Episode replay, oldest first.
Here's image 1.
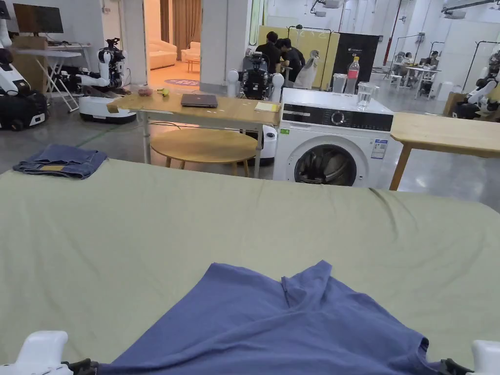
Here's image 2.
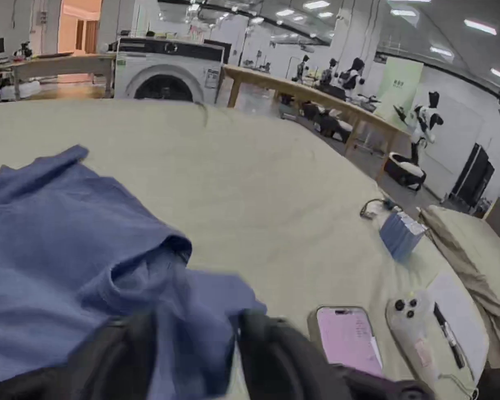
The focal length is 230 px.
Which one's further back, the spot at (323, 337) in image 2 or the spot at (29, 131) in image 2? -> spot at (29, 131) in image 2
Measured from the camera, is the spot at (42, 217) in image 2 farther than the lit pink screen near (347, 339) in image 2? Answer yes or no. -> No
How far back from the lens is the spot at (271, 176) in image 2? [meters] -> 0.473
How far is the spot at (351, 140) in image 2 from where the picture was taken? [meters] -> 2.449
